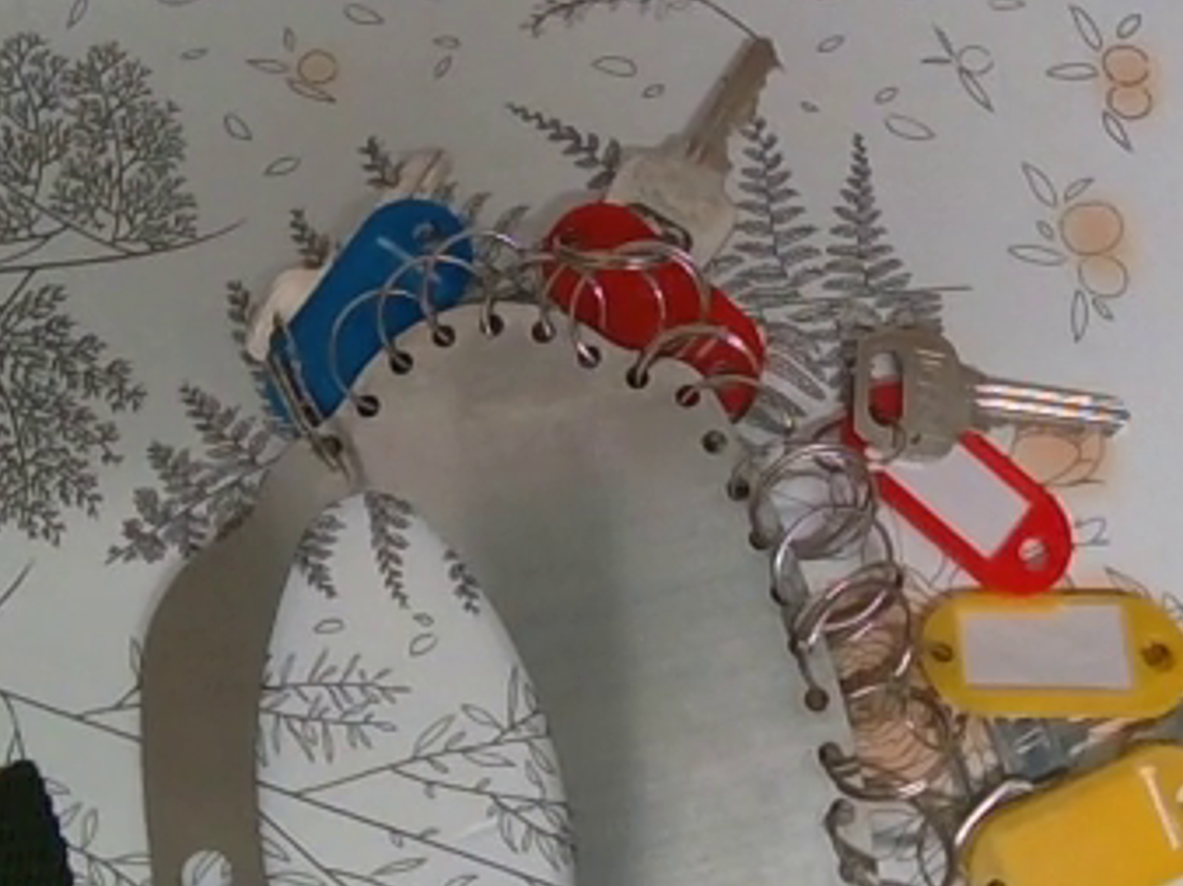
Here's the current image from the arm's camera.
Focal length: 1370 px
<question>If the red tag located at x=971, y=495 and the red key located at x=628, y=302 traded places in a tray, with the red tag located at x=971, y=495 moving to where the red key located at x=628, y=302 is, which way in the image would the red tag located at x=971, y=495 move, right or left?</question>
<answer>Left</answer>
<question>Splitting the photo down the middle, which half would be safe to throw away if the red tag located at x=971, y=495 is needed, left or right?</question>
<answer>Left</answer>
